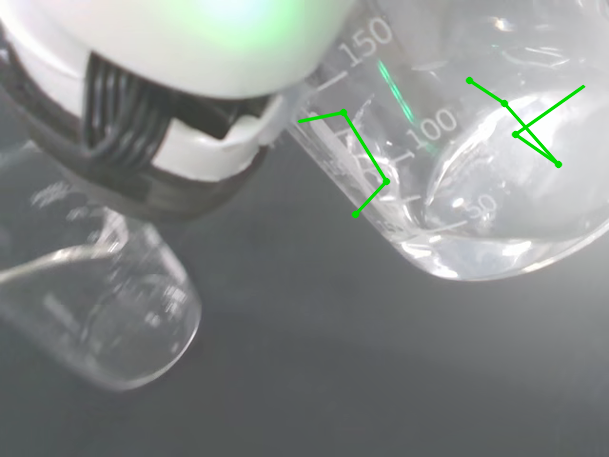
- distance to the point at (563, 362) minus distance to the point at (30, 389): -4.5 cm
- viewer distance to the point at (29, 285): 32.2 cm
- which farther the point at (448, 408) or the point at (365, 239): the point at (365, 239)
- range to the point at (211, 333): 28.1 cm
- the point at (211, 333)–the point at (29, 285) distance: 11.6 cm
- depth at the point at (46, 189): 36.6 cm
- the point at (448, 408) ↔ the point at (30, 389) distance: 19.7 cm
